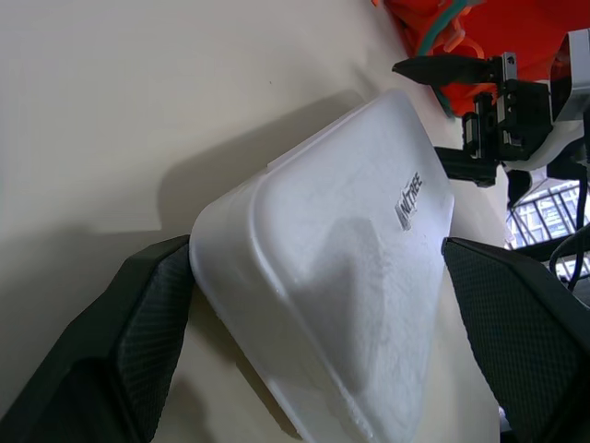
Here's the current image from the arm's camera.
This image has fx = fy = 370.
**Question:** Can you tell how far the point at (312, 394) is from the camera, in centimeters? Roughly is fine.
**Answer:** That's 9 centimeters.

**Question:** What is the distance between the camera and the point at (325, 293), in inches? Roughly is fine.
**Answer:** Depth: 3 inches.

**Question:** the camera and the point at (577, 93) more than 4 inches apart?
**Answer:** yes

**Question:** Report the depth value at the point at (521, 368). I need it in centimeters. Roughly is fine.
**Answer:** Its depth is about 7 centimeters.

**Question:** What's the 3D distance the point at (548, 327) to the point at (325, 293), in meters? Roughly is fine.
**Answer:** roughly 0.04 meters

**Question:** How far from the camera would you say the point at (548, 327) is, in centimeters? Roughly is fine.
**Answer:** I'd estimate 6 centimeters.

